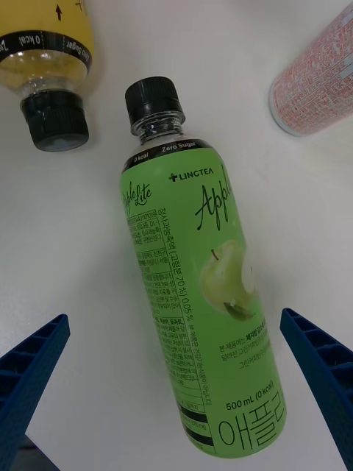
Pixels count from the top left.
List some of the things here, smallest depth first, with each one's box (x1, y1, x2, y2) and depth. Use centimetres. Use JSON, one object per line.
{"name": "yellow plastic bottle", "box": [0, 0, 93, 152], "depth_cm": 13.6}
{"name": "green plastic bottle", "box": [121, 77, 286, 458], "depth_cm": 14.0}
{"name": "red and white can", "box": [269, 2, 353, 135], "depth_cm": 17.3}

